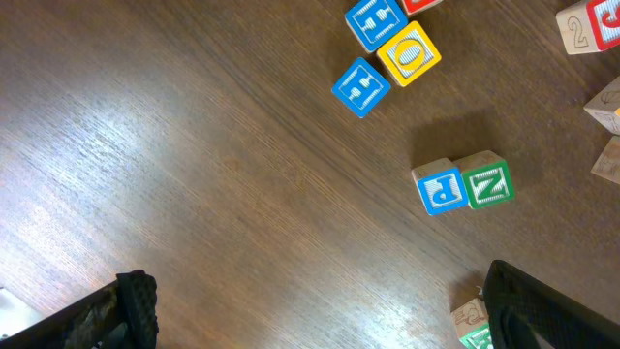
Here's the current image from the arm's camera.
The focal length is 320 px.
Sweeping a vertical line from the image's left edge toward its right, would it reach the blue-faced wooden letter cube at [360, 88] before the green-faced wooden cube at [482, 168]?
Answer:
yes
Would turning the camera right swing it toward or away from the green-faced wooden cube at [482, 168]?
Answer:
toward
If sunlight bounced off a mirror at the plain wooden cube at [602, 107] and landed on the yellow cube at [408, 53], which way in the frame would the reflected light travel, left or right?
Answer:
left
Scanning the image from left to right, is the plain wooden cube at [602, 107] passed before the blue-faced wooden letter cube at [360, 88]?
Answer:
no
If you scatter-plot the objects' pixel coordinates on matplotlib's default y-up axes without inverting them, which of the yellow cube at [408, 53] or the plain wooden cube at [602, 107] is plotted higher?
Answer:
the plain wooden cube
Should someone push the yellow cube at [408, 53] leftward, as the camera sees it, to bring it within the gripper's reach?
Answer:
yes
